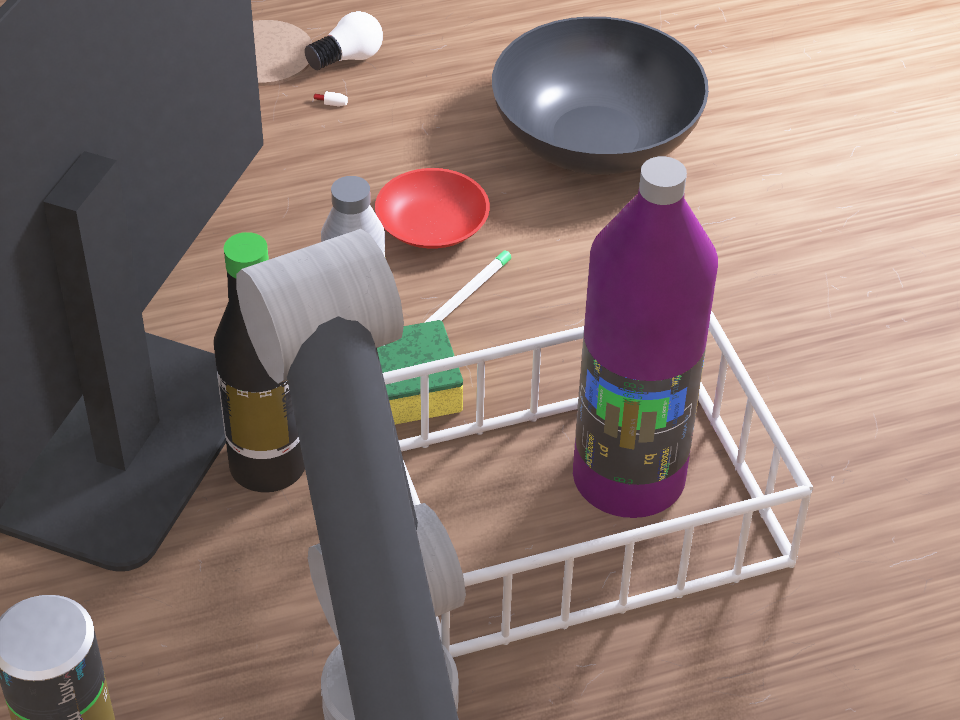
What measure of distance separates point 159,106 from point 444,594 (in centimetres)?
44.0

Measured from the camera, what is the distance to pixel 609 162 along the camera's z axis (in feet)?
5.404

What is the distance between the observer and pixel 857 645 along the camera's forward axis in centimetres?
137.3

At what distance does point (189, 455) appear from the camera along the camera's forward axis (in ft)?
4.825

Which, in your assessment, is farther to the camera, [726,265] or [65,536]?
[726,265]

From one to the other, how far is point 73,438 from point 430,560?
40.9 cm

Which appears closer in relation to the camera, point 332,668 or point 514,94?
point 332,668

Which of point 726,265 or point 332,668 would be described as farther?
point 726,265

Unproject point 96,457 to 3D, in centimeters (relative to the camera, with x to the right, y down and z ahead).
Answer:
(-29.4, 7.5, 146.1)

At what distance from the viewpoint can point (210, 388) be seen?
151.8 cm

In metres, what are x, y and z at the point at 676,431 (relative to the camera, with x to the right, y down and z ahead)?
(0.143, 0.052, 1.387)

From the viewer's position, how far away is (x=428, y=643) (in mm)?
1040

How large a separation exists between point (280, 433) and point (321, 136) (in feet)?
1.370

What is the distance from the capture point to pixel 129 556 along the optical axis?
1.404m

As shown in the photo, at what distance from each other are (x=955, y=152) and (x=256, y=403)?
0.730 metres

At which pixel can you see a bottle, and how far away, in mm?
(252, 391), 1375 mm

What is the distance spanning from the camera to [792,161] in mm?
1730

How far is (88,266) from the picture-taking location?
1.301 meters
